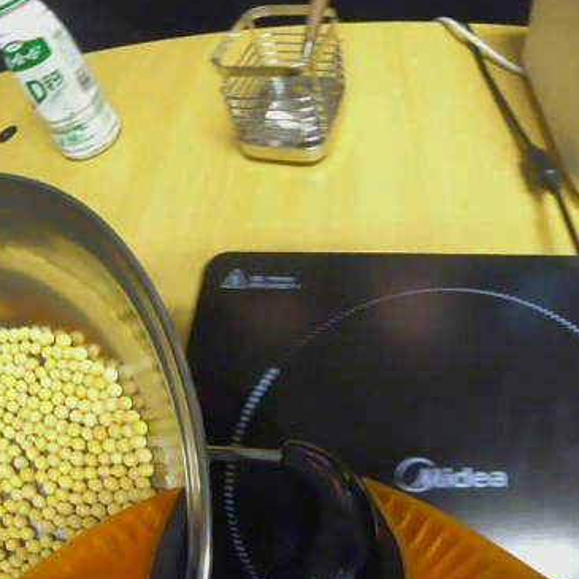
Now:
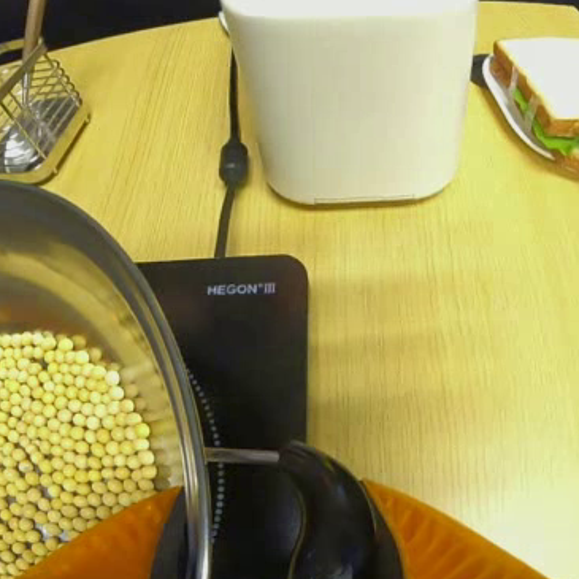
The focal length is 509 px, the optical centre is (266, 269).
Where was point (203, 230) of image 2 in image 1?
[511, 228]
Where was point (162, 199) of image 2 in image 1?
[464, 195]
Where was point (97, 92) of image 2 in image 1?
[340, 78]
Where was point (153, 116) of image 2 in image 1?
[420, 110]
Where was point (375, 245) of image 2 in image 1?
out of view
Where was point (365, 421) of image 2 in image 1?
out of view
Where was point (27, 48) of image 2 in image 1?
[313, 15]
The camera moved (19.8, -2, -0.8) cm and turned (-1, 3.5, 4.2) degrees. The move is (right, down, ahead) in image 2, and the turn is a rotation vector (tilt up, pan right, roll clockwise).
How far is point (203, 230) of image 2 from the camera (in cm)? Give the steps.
Match in image 1: (511, 228)
Lens distortion: too large to triangulate
Depth ≈ 34.3 cm
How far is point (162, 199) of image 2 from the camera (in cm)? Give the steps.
Match in image 1: (464, 195)
Lens distortion: too large to triangulate
Depth ≈ 36.7 cm
